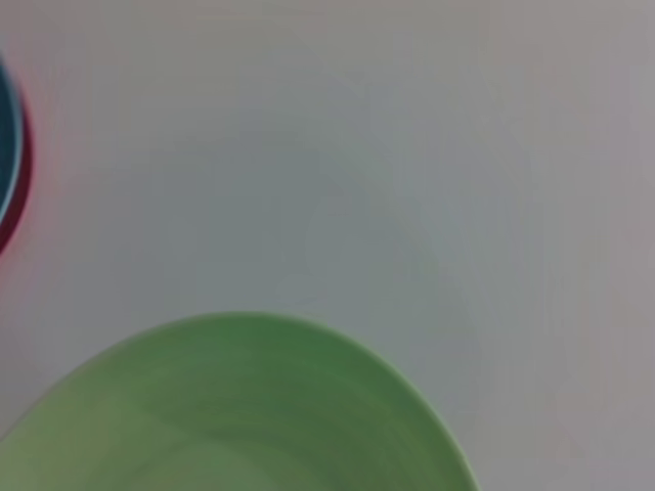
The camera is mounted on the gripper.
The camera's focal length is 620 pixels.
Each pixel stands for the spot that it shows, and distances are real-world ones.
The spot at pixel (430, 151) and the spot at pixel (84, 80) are 20 centimeters apart.
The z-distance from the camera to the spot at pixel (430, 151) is 37 centimeters.
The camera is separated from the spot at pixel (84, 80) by 35 centimeters.
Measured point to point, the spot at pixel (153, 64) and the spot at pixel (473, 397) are 27 centimeters apart.
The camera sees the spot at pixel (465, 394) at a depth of 36 centimeters.
